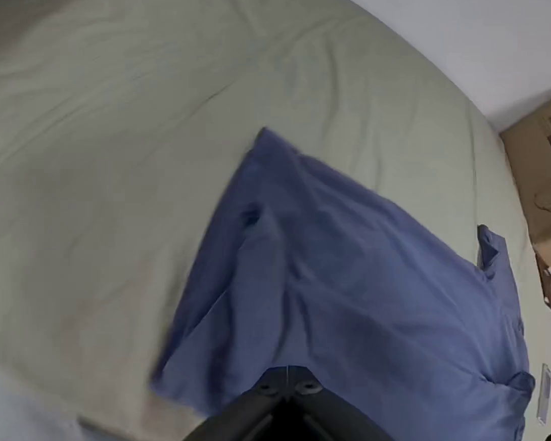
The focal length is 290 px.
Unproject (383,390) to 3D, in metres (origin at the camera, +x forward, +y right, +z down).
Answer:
(0.252, 0.114, 0.177)

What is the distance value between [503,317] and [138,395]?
1.886ft

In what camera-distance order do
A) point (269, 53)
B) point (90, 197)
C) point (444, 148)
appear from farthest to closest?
point (444, 148) > point (269, 53) > point (90, 197)

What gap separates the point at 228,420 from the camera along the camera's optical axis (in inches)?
2.65

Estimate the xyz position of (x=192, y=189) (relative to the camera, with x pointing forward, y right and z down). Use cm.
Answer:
(26.1, -7.7, -2.9)

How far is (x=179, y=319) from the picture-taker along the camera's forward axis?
0.687ft

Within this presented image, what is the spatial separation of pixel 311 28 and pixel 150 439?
0.691 metres

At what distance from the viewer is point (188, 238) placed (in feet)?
0.789

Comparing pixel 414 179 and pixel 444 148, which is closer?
pixel 414 179

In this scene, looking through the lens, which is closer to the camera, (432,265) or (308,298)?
(308,298)

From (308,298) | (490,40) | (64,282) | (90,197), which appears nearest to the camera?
(64,282)

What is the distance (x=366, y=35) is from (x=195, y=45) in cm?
51.8

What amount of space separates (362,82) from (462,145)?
0.337 m

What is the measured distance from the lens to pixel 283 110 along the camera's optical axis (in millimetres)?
359

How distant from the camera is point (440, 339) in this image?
1.007 feet

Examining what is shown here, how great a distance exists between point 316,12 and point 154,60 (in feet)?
1.536

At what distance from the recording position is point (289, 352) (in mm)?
230

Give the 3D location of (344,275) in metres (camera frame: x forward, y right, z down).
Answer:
(0.289, 0.072, 0.056)

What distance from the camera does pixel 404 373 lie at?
267mm

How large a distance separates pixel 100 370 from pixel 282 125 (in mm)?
320

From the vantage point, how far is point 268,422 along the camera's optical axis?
0.071m

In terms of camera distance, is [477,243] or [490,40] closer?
[477,243]

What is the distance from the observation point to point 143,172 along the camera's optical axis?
24.8 cm
